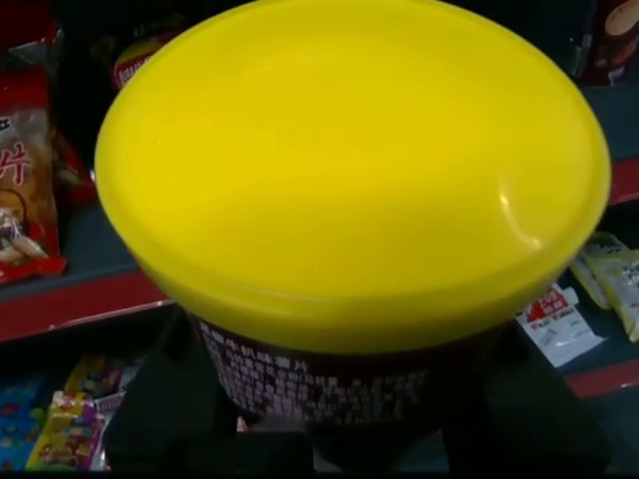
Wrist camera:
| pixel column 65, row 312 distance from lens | 39.1 cm |
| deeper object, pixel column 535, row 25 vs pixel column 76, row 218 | pixel column 535, row 25 |
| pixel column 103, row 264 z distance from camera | 40.7 cm |
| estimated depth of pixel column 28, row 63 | 51.0 cm |
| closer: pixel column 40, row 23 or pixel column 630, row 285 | pixel column 40, row 23 |
